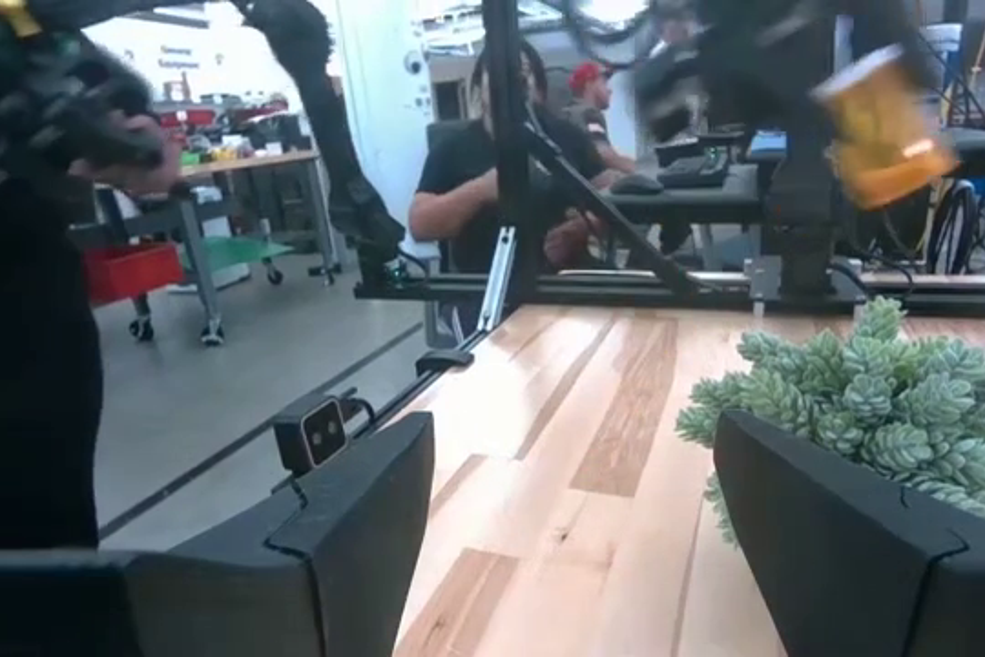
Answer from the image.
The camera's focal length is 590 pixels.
**What's the image-vertical offset of the orange container at <880, 126> from the gripper's line in the wrist camera in centimetres? Use signs: + is down.**
-4.9

**I'm aiming for the orange container at <880, 126>: left or right from here?**
right

**Along the gripper's pointing direction, how far is the fingertip plane from the orange container at <880, 126> in centimetres?**
20.2

